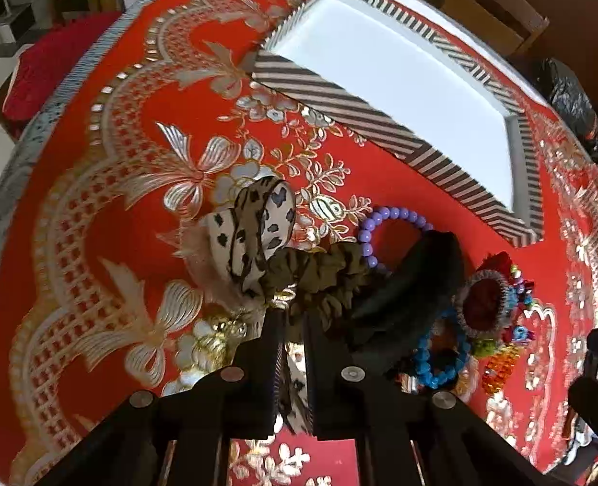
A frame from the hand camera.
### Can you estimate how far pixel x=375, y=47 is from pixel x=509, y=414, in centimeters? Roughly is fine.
44 centimeters

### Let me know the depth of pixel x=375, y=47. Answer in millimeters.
276 millimeters

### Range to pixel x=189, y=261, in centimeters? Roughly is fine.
17 centimeters

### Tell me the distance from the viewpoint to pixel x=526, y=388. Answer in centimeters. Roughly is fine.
23 centimeters

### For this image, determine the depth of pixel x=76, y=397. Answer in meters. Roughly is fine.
0.12 meters

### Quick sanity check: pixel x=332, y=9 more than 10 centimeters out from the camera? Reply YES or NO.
YES

